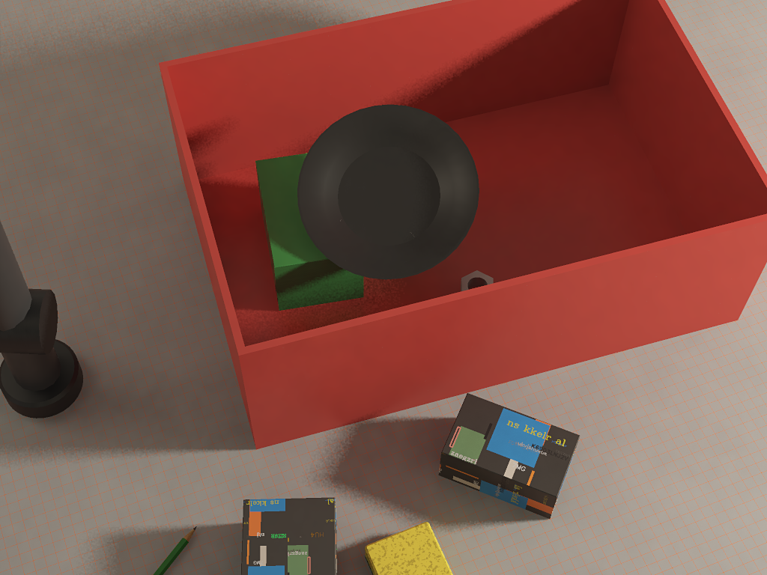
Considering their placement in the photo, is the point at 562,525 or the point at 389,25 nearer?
the point at 562,525

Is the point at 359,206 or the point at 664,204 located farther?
the point at 664,204

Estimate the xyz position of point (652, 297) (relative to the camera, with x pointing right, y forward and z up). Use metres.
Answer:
(0.299, 1.371, -0.011)

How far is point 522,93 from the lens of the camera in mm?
1645

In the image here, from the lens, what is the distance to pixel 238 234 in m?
1.547

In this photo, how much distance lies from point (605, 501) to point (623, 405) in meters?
0.123

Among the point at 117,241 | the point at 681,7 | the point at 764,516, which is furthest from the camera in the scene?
the point at 681,7

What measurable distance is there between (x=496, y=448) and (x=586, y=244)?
0.340 m

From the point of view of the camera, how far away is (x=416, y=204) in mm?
1428

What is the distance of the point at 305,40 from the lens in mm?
1438

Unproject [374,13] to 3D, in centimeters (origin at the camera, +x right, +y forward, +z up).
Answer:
(-1.3, 175.7, 39.2)

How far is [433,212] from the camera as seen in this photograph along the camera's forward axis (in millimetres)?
1425

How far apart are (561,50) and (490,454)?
56.8cm

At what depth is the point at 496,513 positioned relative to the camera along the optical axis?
1.355m

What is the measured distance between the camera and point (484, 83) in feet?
5.259

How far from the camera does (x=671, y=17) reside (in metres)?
1.455

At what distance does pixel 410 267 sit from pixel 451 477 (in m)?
0.240

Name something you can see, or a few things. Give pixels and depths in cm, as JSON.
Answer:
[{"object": "plate", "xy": [388, 192], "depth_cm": 143.4}]
